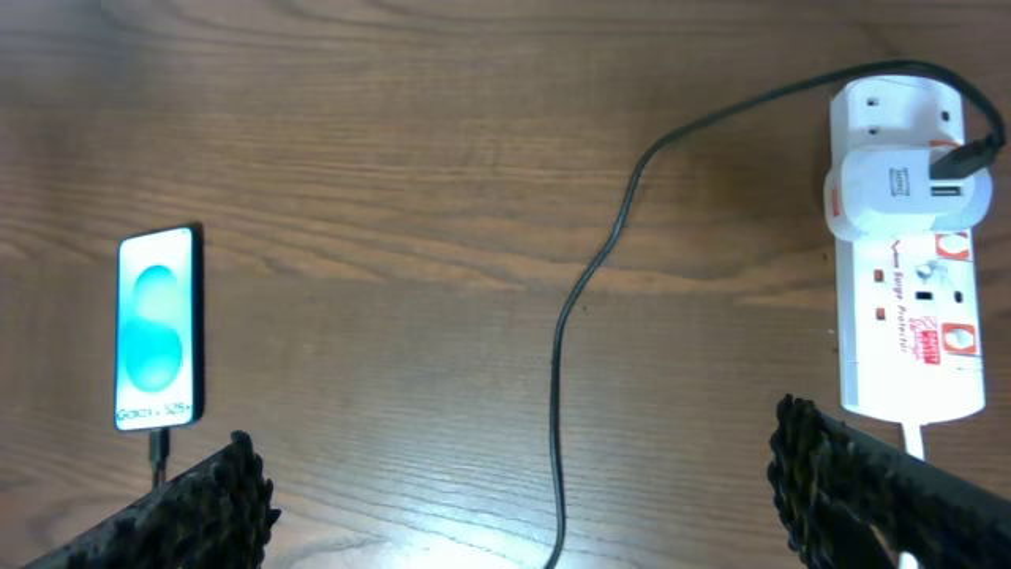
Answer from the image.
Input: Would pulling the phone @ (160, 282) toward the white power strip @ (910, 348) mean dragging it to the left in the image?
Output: no
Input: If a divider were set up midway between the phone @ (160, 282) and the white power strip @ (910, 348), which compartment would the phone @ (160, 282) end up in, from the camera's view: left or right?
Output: left
